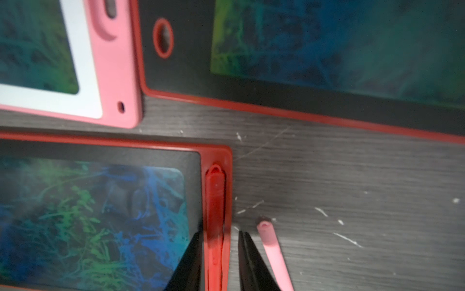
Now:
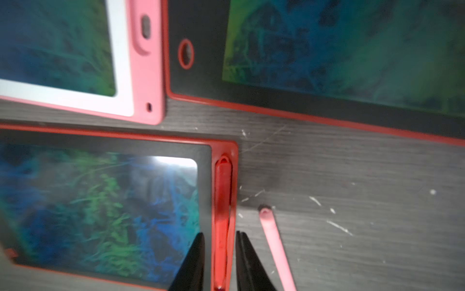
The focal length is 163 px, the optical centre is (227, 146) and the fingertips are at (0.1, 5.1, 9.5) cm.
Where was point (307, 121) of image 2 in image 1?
[315, 123]
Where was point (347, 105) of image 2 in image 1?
[365, 102]
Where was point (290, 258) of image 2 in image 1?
[292, 271]
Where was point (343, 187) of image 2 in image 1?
[353, 196]
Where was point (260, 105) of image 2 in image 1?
[258, 103]
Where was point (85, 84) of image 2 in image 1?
[38, 78]
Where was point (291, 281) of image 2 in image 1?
out of view
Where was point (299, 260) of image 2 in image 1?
[302, 273]
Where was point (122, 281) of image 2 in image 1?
out of view
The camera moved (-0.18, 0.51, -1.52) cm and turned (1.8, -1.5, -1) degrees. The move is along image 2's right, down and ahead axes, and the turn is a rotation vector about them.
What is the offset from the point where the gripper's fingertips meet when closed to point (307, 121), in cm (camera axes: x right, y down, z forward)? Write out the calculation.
In image 1: (315, 123)
Lens distortion: small
With the camera's turn undone = (315, 123) rotated by (-1.8, 1.5, 1) degrees = (321, 129)
Parallax in x = 321 − 307 = 14 px
Pixels from centre = 321 − 227 = 94 px
Depth = (focal length × move right − pixels from centre × move ahead) ÷ parallax = (163 × (-0.18) − 94 × (-1.52)) ÷ 14 = (-29.34 − (-142.88)) ÷ 14 = 113.54 ÷ 14 = 8.1 cm
Right of the camera = (x − centre x) × depth ÷ focal length = (307 − 227) × 8.1 ÷ 163 = 4.0 cm
Down from the camera = (y − centre y) × depth ÷ focal length = (121 − 146) × 8.1 ÷ 163 = -1.2 cm
From the fingertips = (right, down, depth) − fingertips = (4.0, -1.2, 8.1) − (0.1, 5.1, 9.5) = (3.9, -6.3, -1.4) cm
Between the fingers? no
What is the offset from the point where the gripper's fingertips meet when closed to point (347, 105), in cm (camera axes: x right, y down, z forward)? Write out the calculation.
In image 1: (365, 102)
Lens distortion: small
With the camera's turn undone = (365, 102) rotated by (-1.8, 1.5, 1) degrees = (372, 109)
Parallax in x = 372 − 347 = 25 px
Pixels from centre = 372 − 227 = 145 px
Depth = (focal length × move right − pixels from centre × move ahead) ÷ parallax = (163 × (-0.18) − 145 × (-1.52)) ÷ 25 = (-29.34 − (-220.4)) ÷ 25 = 191.06 ÷ 25 = 7.6 cm
Right of the camera = (x − centre x) × depth ÷ focal length = (347 − 227) × 7.6 ÷ 163 = 5.6 cm
Down from the camera = (y − centre y) × depth ÷ focal length = (105 − 146) × 7.6 ÷ 163 = -1.9 cm
From the fingertips = (right, down, depth) − fingertips = (5.6, -1.9, 7.6) − (0.1, 5.1, 9.5) = (5.5, -7.0, -1.9) cm
Between the fingers? no
